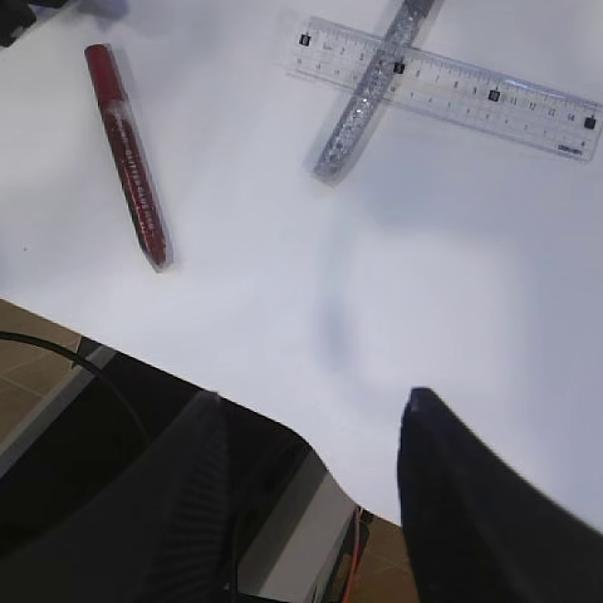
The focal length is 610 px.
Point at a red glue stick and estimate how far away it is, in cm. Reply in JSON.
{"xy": [126, 158], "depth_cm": 34.5}
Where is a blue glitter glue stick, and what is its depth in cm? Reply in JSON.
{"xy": [369, 96], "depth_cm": 32.6}
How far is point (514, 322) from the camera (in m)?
0.327
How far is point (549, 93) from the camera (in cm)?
31.7
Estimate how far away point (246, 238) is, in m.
0.350
